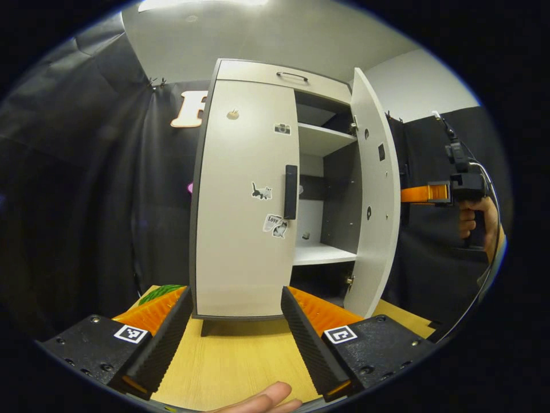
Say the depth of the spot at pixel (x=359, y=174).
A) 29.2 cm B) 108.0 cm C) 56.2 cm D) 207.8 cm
C
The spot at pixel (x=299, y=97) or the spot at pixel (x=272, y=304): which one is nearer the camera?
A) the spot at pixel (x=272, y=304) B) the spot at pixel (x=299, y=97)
A
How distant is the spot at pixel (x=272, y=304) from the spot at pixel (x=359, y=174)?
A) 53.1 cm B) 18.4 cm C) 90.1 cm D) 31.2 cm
A
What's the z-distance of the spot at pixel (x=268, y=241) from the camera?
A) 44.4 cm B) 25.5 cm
A
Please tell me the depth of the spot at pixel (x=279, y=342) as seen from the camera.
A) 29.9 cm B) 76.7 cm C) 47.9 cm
C
